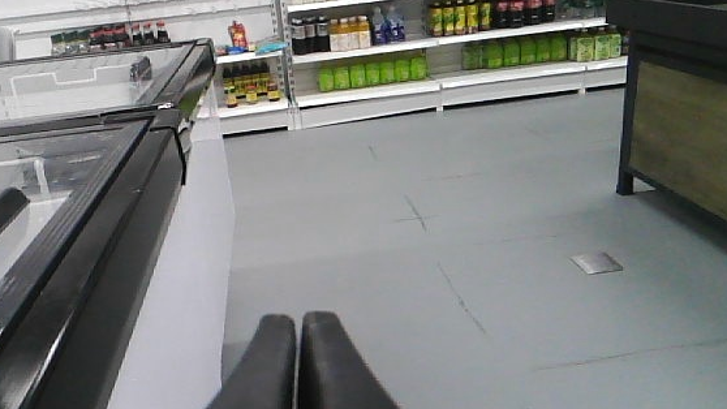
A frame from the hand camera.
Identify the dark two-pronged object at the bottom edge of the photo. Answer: The gripper's fingers
Tell me the gap between the fingertips and the freezer at (97,237). (Unit: centimetres) Digits only. Answer: 44.1
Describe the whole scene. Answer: This looks like a store interior with a smooth grey floor. White shelves stocked with bottles run along the back, and glass-topped cases with black rims line the left side. A dark-framed stand with a wood-like panel is on the right, and the tips of a dark gripper show at the bottom.
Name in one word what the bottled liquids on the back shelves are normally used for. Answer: Drinking
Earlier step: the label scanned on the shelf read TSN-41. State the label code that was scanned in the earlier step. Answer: The scanned label code was TSN-41.
